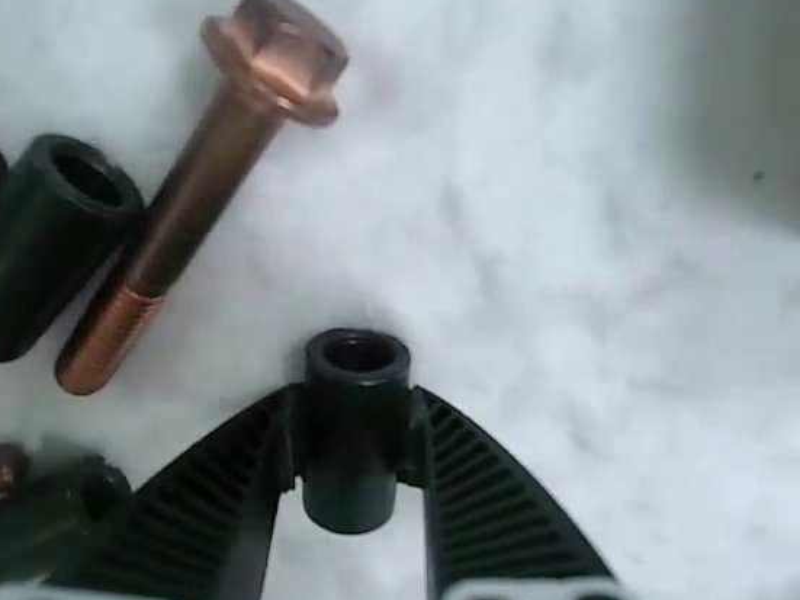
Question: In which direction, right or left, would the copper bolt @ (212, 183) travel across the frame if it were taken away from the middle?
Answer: left

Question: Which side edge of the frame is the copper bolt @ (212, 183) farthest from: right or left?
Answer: right

